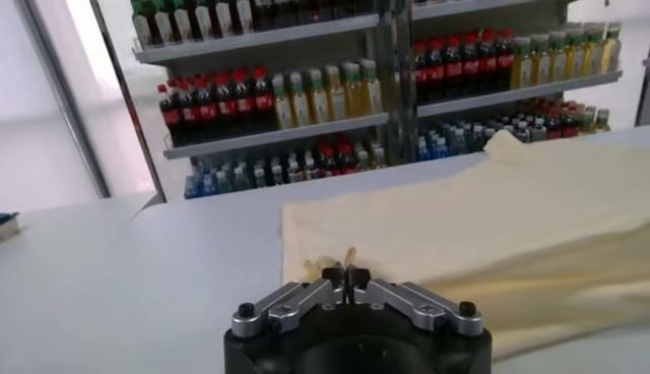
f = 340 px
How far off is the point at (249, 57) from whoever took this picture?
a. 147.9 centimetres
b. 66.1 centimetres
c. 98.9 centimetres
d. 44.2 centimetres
a. 147.9 centimetres
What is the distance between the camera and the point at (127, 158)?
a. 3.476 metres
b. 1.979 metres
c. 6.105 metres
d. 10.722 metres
b. 1.979 metres
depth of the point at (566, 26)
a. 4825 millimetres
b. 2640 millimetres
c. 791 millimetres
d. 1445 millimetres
d. 1445 millimetres
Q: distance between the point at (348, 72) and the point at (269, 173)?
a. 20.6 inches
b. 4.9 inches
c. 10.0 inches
a. 20.6 inches
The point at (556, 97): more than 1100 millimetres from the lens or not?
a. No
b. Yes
b. Yes
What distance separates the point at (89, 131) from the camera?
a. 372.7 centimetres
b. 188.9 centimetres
b. 188.9 centimetres
